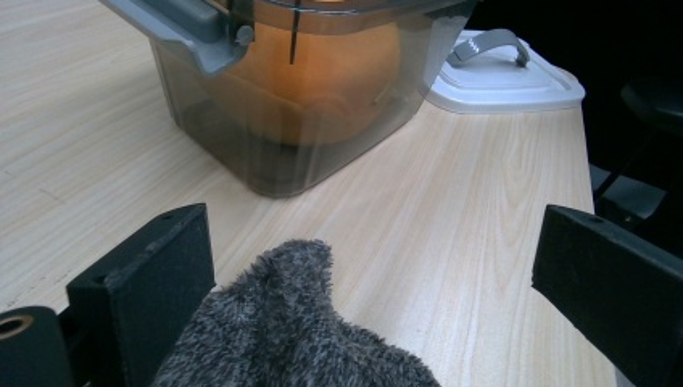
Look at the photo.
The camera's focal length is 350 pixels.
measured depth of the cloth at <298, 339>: 12.6cm.
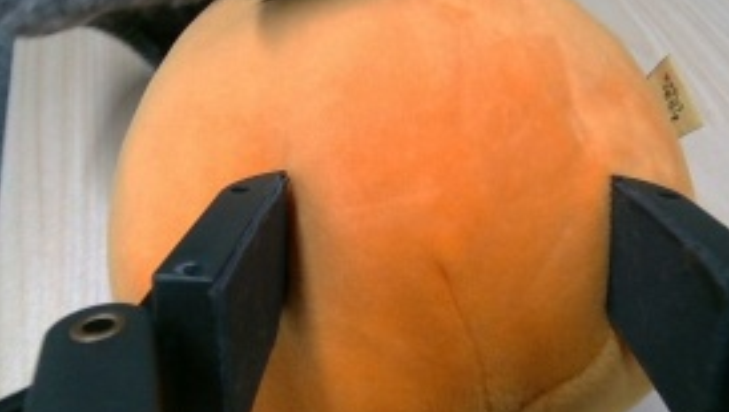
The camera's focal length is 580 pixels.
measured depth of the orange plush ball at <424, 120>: 9.0cm.
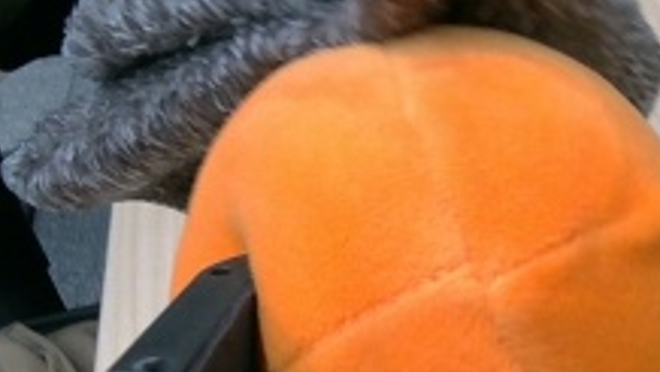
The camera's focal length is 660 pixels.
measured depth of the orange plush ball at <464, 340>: 6.9cm.
